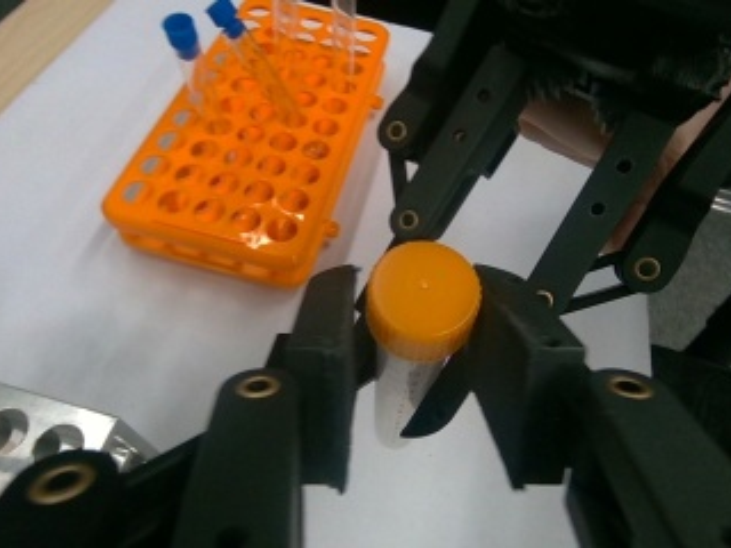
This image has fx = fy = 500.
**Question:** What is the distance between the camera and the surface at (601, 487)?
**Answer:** 6.3 centimetres.

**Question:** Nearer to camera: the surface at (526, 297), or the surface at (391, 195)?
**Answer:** The surface at (526, 297).

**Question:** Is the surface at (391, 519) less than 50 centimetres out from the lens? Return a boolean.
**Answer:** True

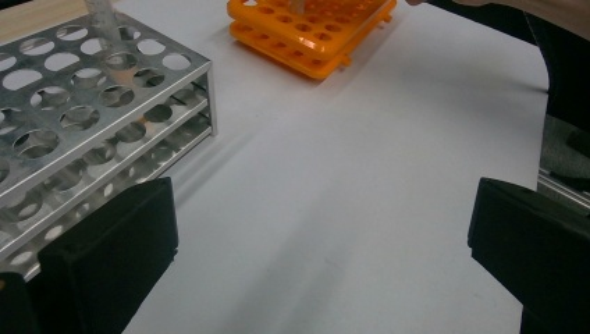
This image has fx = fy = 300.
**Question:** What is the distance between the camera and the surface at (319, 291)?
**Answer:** 19.9 centimetres.

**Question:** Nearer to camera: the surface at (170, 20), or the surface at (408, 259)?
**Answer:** The surface at (408, 259).

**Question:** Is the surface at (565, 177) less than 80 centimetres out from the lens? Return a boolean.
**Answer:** False

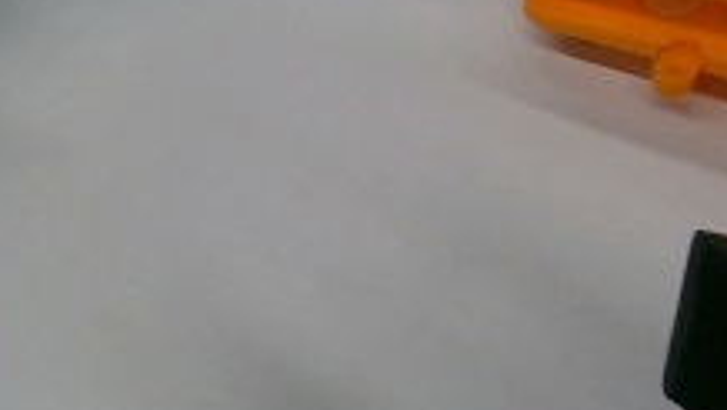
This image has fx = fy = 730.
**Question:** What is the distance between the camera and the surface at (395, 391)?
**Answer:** 18.3 centimetres.

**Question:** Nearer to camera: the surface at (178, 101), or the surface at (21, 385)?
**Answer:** The surface at (21, 385).

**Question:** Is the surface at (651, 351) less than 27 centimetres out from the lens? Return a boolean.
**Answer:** True

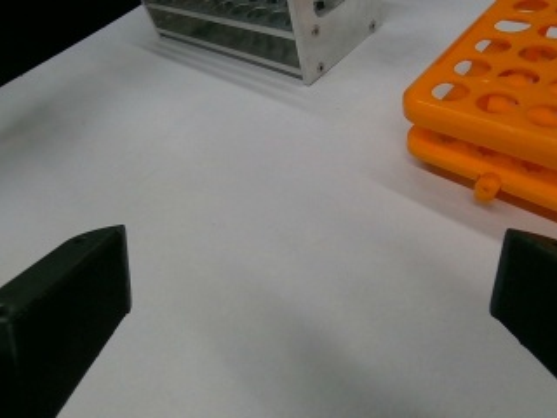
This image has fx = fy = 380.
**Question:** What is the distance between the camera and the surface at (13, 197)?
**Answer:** 31.3 centimetres.

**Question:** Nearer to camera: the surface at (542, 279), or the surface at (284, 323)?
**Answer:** The surface at (542, 279).

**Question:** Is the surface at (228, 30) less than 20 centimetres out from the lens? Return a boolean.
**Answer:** False

